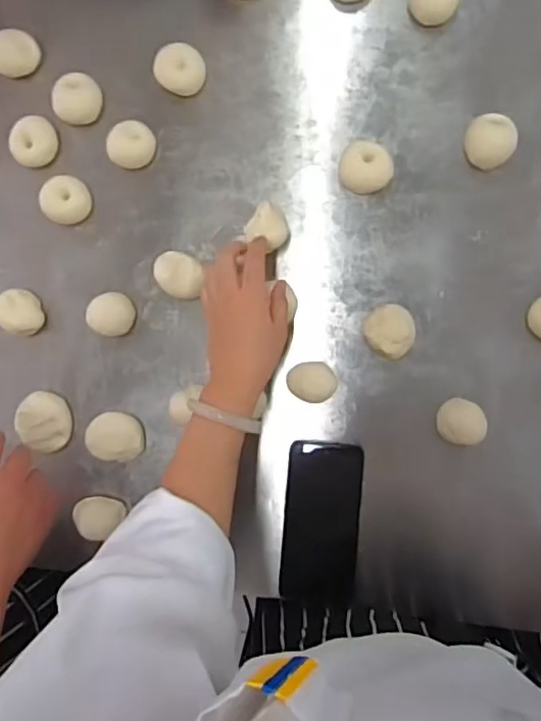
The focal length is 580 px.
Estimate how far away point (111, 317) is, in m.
0.604
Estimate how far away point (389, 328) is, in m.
0.571
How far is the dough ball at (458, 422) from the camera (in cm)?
57.7
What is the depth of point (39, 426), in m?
0.610
